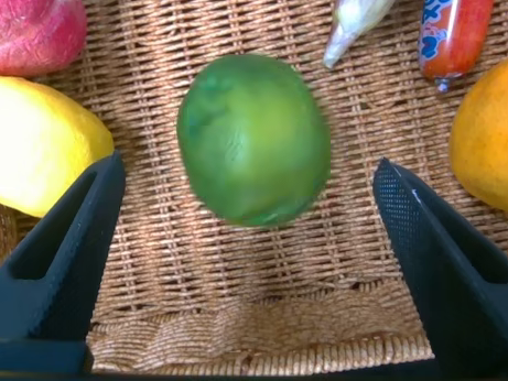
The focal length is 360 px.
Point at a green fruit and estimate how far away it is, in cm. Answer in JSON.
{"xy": [252, 128], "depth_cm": 14.4}
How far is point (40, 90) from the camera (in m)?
0.159
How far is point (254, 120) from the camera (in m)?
0.144
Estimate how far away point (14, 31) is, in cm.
15.1
